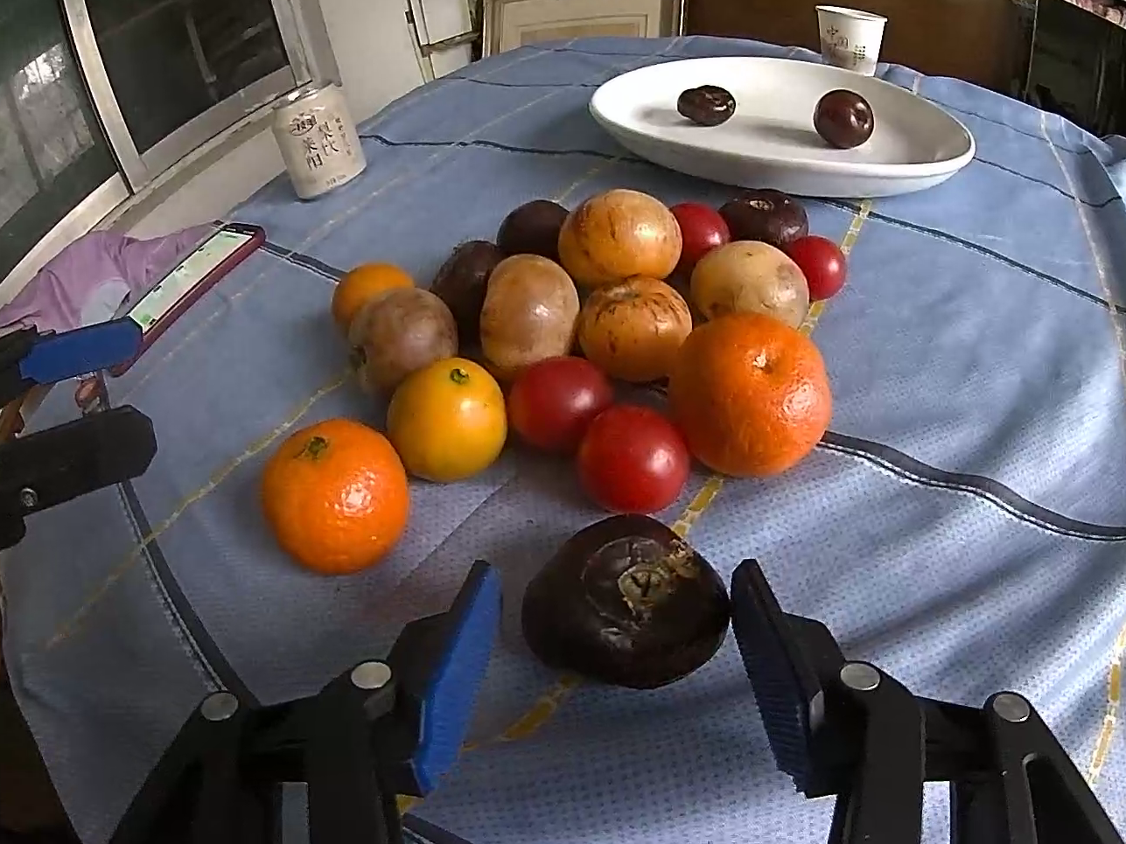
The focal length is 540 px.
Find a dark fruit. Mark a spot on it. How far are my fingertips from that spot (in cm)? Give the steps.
Where the fingertips would meet: pixel (623, 585), depth ~ 12.9 cm
Dark fruit: pixel (626, 607), depth ~ 11.1 cm
Ahead = object depth - fingertip depth = 11.1 - 12.9 = -1.8 cm
Right of the fingertips ~ 0.1 cm
Down from the fingertips ~ 0.0 cm
Straight-line distance = sqrt(ahead**2 + right**2 + down**2) = sqrt((-1.8)**2 + 0.1**2 + 0.0**2) = 1.8 cm
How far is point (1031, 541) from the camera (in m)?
0.13
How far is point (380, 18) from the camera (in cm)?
104.5
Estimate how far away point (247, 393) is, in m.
0.21
